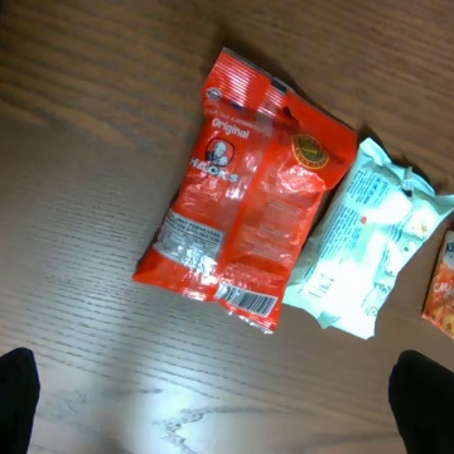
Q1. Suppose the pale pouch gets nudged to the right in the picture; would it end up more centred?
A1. no

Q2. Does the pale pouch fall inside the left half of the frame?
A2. no

